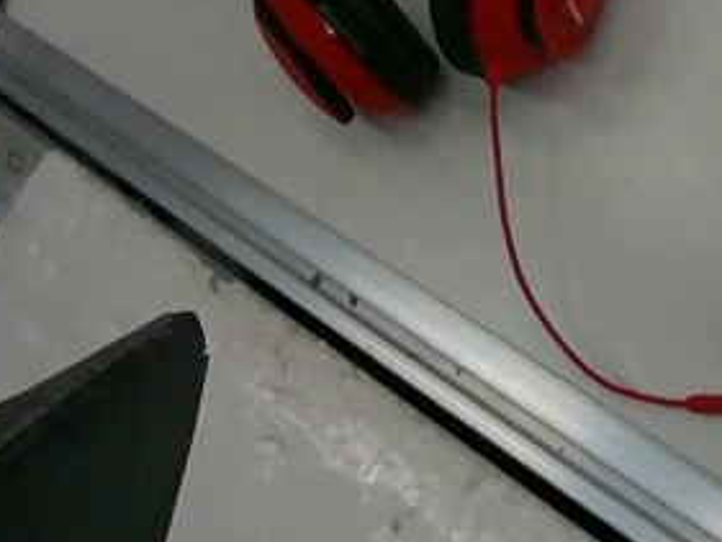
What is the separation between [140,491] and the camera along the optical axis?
0.439 ft

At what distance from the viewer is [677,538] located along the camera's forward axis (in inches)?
14.77

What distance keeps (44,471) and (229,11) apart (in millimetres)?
457

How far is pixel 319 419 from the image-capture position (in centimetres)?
45.4

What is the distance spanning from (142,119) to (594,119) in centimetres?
24.8

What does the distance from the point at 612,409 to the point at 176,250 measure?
23.0cm

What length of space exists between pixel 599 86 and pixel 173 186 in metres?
0.225

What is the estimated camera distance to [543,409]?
1.347 ft

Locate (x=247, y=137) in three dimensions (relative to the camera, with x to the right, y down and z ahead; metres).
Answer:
(-0.055, -0.067, 0.512)

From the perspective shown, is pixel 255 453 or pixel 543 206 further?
pixel 255 453

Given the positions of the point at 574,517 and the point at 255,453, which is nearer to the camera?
the point at 574,517

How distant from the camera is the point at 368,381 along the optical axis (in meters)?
0.447

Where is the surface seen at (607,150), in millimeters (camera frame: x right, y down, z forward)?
(105, -51, 419)

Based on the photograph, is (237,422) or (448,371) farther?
(237,422)

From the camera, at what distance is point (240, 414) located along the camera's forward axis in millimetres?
474

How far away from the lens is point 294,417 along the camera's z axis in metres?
0.460

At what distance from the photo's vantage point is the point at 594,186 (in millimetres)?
419

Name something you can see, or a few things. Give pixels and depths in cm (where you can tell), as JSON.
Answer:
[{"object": "cable", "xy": [502, 170]}, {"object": "metal rail", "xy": [322, 283], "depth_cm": 47.4}]
